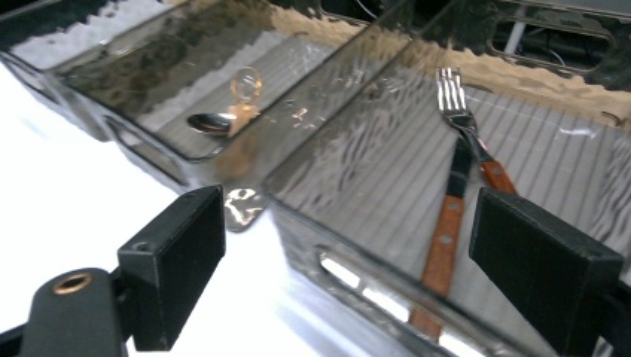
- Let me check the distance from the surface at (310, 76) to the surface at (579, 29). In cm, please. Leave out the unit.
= 20.9
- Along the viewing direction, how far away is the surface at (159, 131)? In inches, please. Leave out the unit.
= 12.0
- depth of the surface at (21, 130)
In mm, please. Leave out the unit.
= 328
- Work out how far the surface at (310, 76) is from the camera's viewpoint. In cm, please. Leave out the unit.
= 20.9
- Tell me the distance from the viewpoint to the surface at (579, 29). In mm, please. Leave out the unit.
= 241
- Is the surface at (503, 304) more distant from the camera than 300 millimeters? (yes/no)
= No
